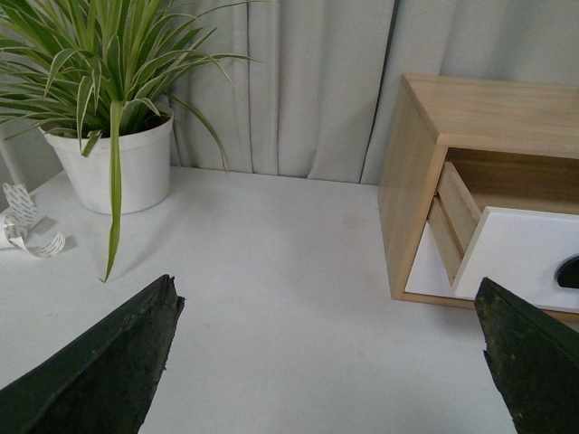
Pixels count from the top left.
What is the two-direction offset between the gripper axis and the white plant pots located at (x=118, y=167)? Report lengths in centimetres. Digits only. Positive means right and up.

-20.3, -8.3

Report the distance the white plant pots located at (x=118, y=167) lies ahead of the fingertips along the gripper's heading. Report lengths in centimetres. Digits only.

30.5

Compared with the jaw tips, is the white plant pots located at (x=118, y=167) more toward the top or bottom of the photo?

top

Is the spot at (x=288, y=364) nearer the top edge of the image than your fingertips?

no

